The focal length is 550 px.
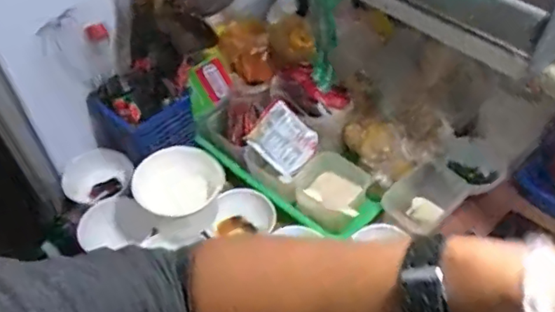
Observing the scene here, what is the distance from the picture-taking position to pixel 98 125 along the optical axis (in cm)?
83.1

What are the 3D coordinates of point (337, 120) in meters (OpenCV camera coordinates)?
(0.087, -0.050, 0.793)

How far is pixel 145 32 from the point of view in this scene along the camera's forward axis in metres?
0.740

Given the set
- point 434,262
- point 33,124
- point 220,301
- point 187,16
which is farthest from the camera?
point 33,124

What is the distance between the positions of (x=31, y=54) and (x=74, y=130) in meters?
0.126

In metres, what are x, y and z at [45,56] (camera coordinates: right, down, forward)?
(-0.302, -0.129, 0.751)

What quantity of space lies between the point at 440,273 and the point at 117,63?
0.622m

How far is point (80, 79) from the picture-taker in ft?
2.592

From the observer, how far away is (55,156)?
85.0cm

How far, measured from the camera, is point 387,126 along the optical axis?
74.3cm

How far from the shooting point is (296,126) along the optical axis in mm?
773

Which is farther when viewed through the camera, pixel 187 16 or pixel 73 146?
pixel 73 146

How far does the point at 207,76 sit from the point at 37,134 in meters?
0.259

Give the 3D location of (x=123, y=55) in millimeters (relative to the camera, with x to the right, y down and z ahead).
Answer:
(-208, -136, 777)

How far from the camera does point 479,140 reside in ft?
2.635

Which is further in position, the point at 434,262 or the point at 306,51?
the point at 306,51

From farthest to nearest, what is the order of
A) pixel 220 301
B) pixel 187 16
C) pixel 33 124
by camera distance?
pixel 33 124 → pixel 187 16 → pixel 220 301

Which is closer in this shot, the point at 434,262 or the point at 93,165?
the point at 434,262

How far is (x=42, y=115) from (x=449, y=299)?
2.294ft

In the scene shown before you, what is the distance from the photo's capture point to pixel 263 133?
778 millimetres

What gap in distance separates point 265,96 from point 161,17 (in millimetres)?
195

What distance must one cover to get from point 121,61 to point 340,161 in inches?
13.12

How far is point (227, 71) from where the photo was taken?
0.869 m
